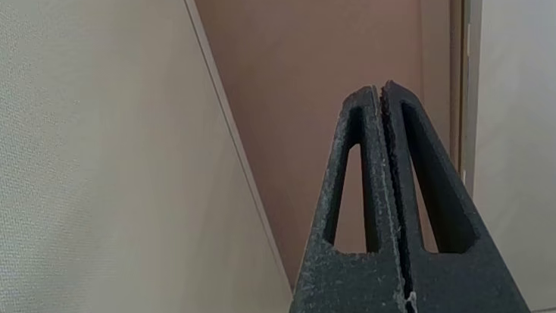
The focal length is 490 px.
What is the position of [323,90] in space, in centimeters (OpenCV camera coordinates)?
(6.5, -9.2, 67.7)

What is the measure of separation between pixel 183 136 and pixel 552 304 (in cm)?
69.5

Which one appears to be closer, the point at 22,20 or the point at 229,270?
the point at 22,20

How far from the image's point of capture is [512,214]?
2.171ft

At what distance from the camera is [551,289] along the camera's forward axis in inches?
30.16

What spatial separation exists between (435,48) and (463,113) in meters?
0.099

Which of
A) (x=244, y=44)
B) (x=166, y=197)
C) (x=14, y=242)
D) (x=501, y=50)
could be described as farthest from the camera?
(x=244, y=44)

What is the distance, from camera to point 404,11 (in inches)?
23.10

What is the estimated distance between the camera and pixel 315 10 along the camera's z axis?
0.603 m

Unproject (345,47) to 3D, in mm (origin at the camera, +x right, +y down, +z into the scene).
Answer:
(90, -143, 631)

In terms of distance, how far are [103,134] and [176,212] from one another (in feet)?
0.384

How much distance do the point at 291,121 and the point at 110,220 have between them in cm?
41.7

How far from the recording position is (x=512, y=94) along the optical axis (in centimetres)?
53.8

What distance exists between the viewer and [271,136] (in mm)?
742

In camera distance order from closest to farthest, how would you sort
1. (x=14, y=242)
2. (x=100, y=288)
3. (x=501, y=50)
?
(x=14, y=242) → (x=100, y=288) → (x=501, y=50)

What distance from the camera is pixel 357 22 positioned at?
605mm

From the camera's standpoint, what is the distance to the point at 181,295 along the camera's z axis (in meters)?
0.424

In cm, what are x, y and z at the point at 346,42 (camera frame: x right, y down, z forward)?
(9.1, -14.8, 62.6)

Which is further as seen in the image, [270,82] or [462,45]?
[270,82]

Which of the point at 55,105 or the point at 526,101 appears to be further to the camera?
the point at 526,101

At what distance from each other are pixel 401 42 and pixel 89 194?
0.439 metres

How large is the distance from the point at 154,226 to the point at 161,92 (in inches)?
4.44

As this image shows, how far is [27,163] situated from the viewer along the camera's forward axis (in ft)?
0.873
